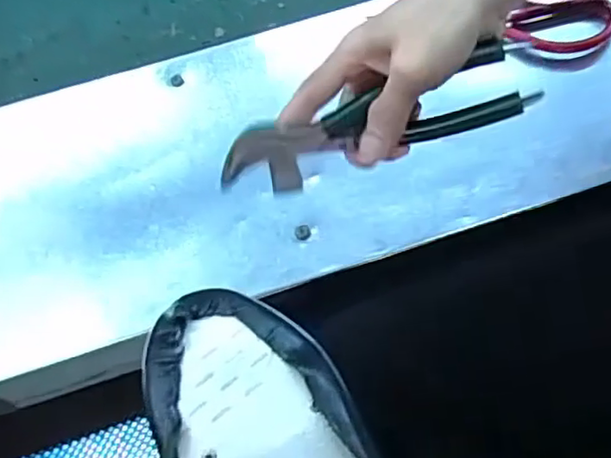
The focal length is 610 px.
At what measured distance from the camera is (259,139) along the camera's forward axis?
364mm

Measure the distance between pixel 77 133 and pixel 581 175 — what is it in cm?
39.8

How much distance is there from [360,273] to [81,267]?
207mm

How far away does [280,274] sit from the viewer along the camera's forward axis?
0.448 m

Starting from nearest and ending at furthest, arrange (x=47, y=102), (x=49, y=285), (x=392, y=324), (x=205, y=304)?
1. (x=205, y=304)
2. (x=392, y=324)
3. (x=49, y=285)
4. (x=47, y=102)

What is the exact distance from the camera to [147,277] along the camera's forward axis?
471 millimetres

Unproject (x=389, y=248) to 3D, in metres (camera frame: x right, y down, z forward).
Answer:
(0.062, 0.013, 0.434)

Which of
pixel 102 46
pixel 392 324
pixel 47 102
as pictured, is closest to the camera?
pixel 392 324

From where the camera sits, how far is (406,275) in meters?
0.423

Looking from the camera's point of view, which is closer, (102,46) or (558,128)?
(558,128)

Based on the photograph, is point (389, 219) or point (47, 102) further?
point (47, 102)

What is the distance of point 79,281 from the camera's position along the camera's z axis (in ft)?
1.575

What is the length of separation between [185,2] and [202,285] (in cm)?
30.0

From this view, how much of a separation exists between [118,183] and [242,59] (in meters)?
0.142

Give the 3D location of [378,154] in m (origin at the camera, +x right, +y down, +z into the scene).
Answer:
(0.043, -0.043, 0.343)

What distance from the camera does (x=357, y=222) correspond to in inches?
17.55

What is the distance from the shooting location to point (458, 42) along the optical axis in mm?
302

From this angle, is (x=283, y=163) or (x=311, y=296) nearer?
(x=283, y=163)

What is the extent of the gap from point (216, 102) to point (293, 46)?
0.081 meters

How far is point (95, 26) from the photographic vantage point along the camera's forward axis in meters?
0.598

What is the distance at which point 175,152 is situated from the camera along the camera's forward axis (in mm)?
500

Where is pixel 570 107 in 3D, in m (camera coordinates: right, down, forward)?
(0.206, -0.095, 0.440)

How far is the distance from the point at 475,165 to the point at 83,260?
30.0 centimetres
